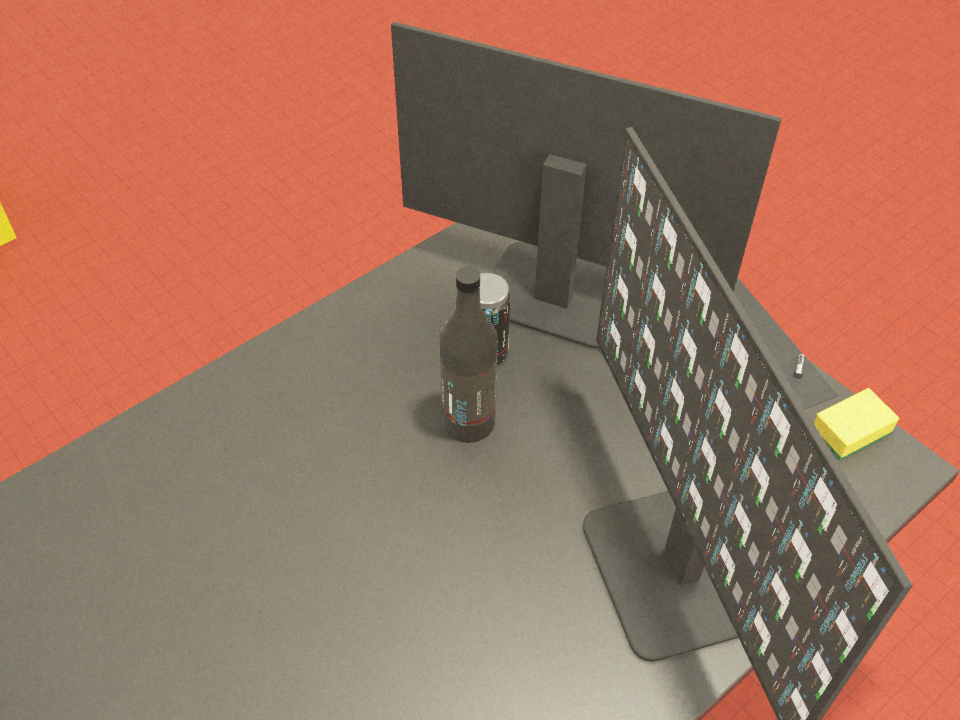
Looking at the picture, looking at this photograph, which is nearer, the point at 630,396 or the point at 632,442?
the point at 630,396

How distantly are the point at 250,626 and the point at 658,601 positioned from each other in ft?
1.681

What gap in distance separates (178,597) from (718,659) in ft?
2.232

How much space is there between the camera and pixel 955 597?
7.039 feet

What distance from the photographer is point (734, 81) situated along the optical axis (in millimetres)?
3269

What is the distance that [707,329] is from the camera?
1.056m

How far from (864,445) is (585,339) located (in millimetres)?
428

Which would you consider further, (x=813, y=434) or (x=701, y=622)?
(x=701, y=622)

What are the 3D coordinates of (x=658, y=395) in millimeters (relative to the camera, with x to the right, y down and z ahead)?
(211, 42, 1237)

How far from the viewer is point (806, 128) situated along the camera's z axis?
10.241ft

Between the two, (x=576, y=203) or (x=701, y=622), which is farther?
(x=576, y=203)

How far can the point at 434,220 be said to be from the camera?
2857mm

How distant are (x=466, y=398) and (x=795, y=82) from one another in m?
2.300

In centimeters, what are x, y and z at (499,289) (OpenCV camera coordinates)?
(2.8, -10.0, 148.3)

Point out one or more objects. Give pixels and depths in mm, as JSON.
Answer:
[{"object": "sponge", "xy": [855, 423], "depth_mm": 1468}]

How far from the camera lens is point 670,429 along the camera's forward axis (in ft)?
4.011

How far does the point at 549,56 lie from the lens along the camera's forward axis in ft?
10.988

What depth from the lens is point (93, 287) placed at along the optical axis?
269.0 cm
